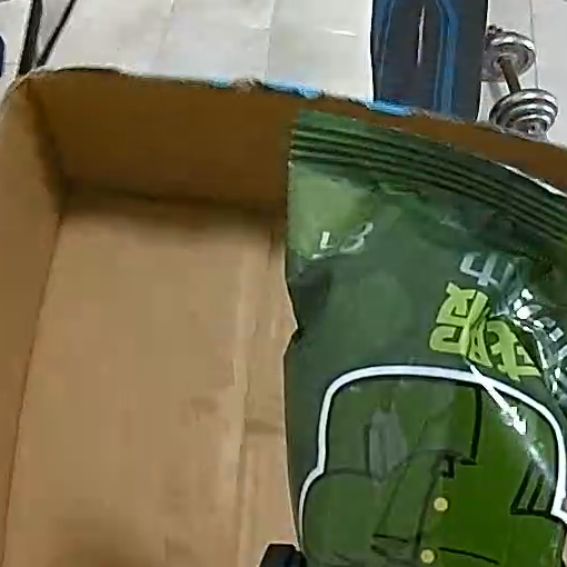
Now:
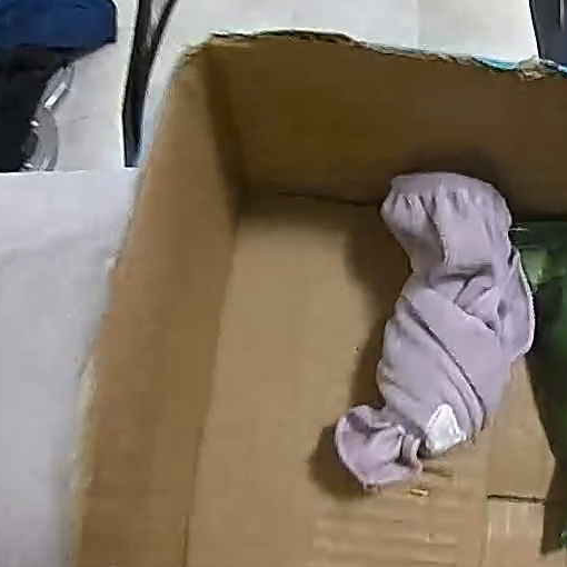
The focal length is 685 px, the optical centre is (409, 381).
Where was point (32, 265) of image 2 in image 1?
out of view
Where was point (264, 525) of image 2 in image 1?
[74, 448]
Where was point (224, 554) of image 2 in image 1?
[43, 471]
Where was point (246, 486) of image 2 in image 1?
[62, 417]
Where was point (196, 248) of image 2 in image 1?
[26, 228]
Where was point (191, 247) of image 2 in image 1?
[22, 226]
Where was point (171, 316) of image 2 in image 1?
[4, 274]
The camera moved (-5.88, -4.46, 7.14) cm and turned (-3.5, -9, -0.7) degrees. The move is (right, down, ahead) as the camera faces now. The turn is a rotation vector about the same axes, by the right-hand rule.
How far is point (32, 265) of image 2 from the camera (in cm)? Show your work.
In image 1: out of view, so can't triangulate
Depth: about 27.4 cm
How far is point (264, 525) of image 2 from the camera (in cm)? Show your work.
In image 1: (74, 448)
Lens distortion: too large to triangulate
Depth: about 26.2 cm
